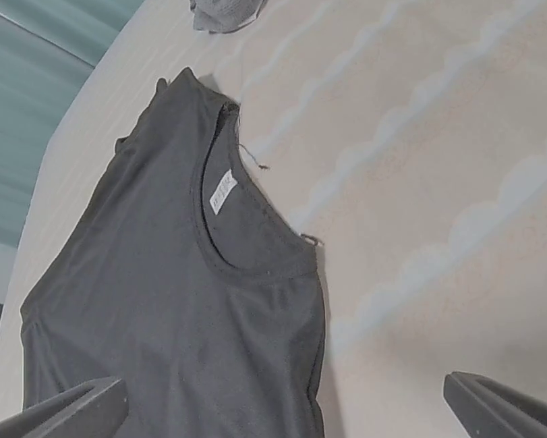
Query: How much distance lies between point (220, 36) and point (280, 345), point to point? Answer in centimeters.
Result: 37.7cm.
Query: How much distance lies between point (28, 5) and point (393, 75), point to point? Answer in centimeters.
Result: 179.7cm.
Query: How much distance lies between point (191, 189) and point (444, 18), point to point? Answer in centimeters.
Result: 23.4cm.
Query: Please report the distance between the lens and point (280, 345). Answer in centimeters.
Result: 17.9cm.
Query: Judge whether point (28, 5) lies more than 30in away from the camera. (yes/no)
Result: Yes.
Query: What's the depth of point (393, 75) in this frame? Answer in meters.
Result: 0.198m.
